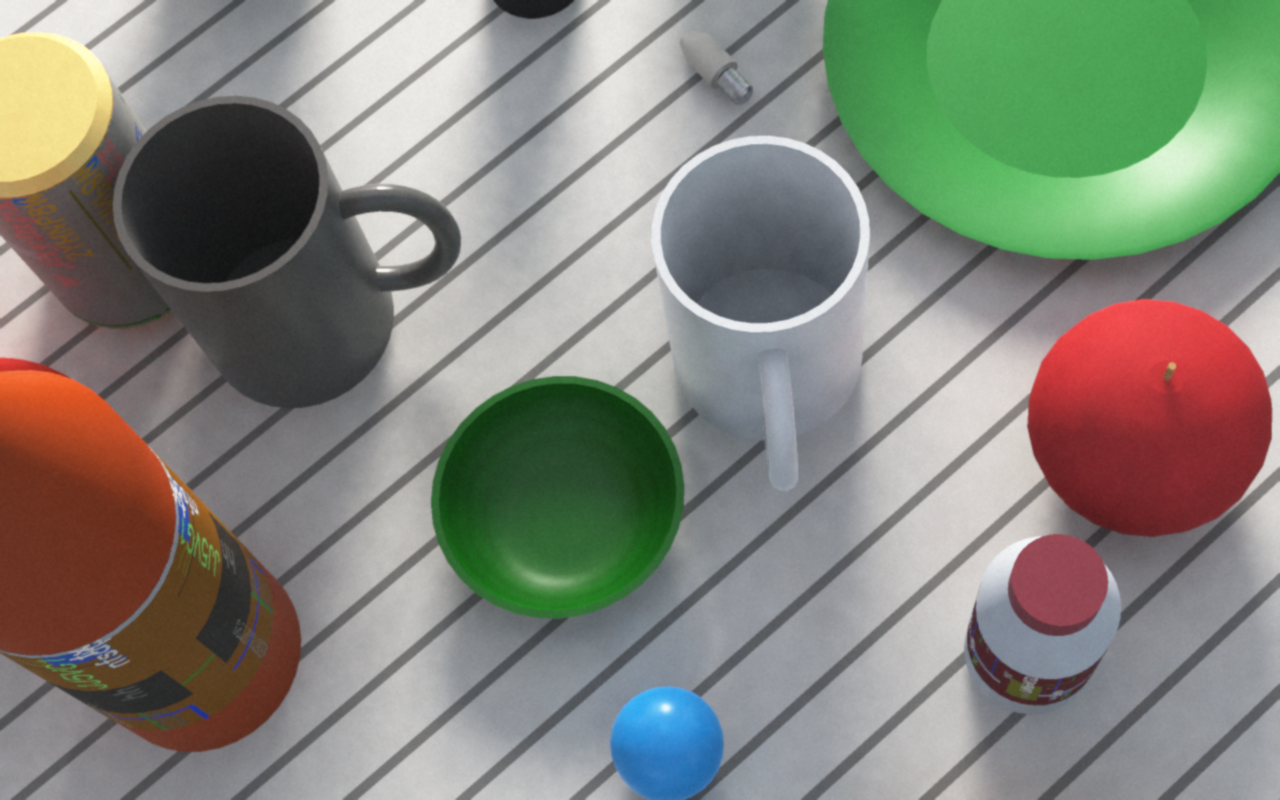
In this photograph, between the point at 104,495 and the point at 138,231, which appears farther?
the point at 138,231

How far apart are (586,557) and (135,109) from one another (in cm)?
28.0

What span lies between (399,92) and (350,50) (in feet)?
0.101

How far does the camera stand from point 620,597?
678mm

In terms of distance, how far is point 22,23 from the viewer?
822 millimetres

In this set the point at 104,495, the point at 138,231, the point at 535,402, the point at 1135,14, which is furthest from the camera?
the point at 1135,14

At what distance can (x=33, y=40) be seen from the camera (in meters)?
0.671

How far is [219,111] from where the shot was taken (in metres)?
0.673

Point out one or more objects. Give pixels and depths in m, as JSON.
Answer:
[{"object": "can", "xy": [69, 178], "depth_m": 0.655}, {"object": "bowl", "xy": [557, 497], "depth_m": 0.718}]

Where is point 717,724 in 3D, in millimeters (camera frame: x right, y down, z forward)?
(27, 112, 659)

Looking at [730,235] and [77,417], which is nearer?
[77,417]

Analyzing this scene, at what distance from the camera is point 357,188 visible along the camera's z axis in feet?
2.195

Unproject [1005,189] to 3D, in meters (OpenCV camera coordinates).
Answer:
(0.143, -0.082, 0.742)

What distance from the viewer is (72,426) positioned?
52.2 cm

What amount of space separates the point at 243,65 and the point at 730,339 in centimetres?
28.7

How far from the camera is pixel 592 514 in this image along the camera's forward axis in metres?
0.714

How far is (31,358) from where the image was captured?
30.02 inches

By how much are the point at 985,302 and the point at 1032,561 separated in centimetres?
16.2
